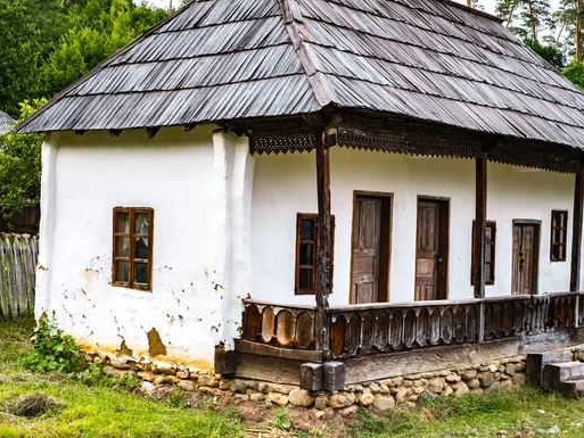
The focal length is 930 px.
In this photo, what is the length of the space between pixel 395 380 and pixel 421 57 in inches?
165

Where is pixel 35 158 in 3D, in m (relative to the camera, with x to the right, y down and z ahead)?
(-4.88, -1.15, 17.70)

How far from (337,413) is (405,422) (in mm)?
881

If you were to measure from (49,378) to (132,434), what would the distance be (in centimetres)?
270

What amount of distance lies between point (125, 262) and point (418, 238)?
382 cm

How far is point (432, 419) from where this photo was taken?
1030 cm

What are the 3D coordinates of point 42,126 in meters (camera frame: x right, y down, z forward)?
(-3.13, -1.16, 11.68)

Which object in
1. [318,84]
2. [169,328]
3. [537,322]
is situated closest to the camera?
[318,84]

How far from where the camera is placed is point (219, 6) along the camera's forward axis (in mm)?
11827

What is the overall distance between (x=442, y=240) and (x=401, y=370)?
2814 millimetres

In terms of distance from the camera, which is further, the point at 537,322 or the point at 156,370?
the point at 537,322

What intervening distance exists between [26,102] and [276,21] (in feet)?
33.8

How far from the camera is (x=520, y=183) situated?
1401cm

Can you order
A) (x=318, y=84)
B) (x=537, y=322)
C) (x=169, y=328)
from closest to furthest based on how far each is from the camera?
(x=318, y=84) → (x=169, y=328) → (x=537, y=322)

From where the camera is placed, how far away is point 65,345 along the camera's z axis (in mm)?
11646

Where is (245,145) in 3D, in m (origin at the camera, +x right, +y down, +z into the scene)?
(-0.50, -0.79, 9.93)

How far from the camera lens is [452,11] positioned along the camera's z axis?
15.0 metres

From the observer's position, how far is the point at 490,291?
44.6 ft

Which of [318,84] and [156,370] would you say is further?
[156,370]

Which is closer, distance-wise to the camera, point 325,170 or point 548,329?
point 325,170

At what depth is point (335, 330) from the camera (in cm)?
940

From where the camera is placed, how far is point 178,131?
35.0 ft

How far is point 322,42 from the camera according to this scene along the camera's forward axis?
33.3 feet
